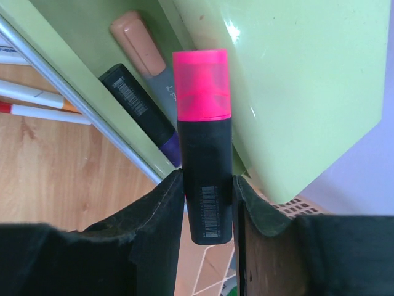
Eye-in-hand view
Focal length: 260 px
1. camera to the pink-capped highlighter @ (203, 117) distance pls
Measure in centimetres. A rough figure will do. Reply in plain English.
Around 12 cm.
2. Is point (274, 26) or is the peach-capped pen @ (139, 42) the farther one from the camera? Reply in plain English.
Looks like the peach-capped pen @ (139, 42).
3. Could you tell me how far apart the peach-capped pen @ (139, 42) and point (338, 196) really are? Measure in centimetres. A rough figure will do. Reply in plain English.
Close to 49 cm.
4. Depth to point (105, 119), please. Measure in centimetres. A rough figure will do. Reply in plain English.
Looks like 16 cm.
5. Which is closer: the black marker @ (138, 108), point (338, 196)? Reply in plain English.
Looks like the black marker @ (138, 108).
